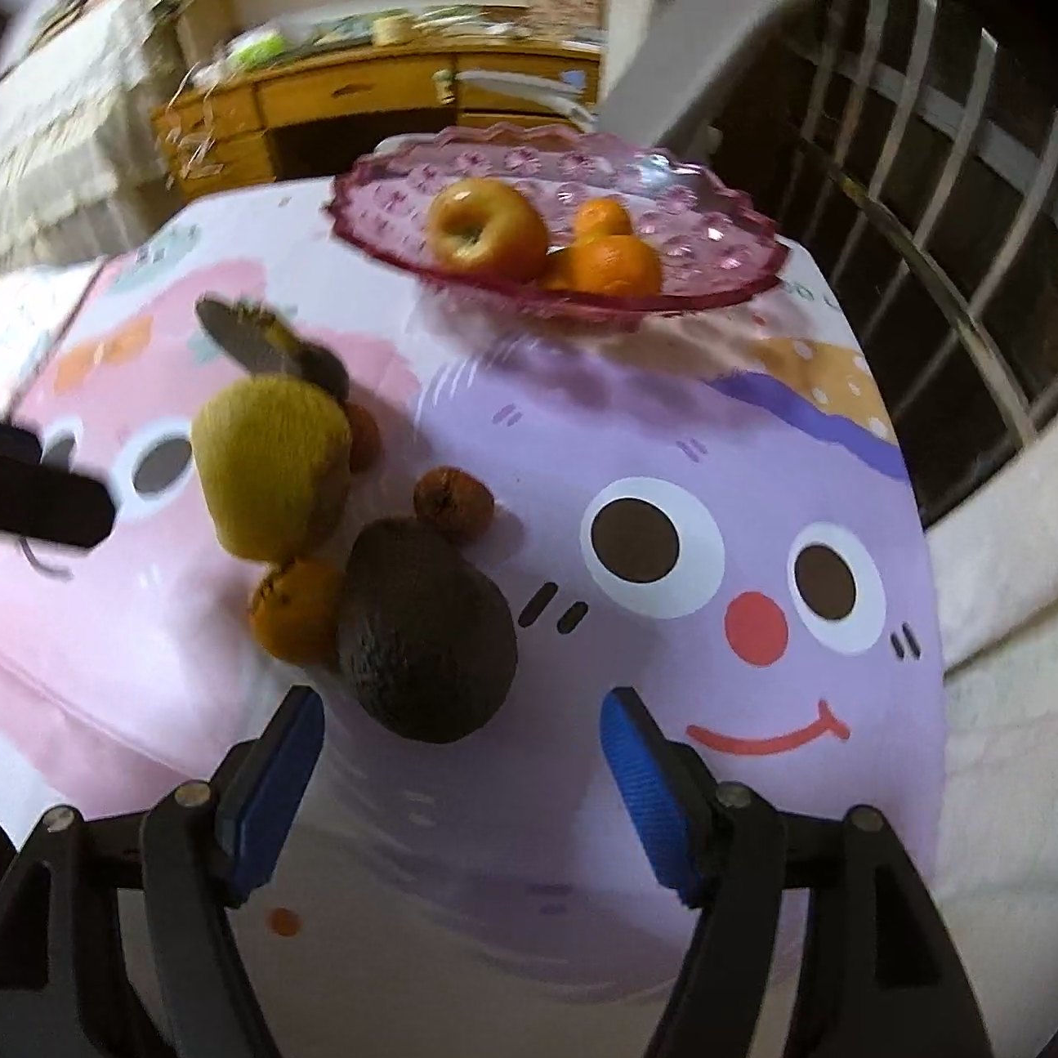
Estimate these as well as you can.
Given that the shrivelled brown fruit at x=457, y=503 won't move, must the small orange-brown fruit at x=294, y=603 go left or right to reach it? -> right
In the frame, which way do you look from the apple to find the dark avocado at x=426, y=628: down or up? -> down
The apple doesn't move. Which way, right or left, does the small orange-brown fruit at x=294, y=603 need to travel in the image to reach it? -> right
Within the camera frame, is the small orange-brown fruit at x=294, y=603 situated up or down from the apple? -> down
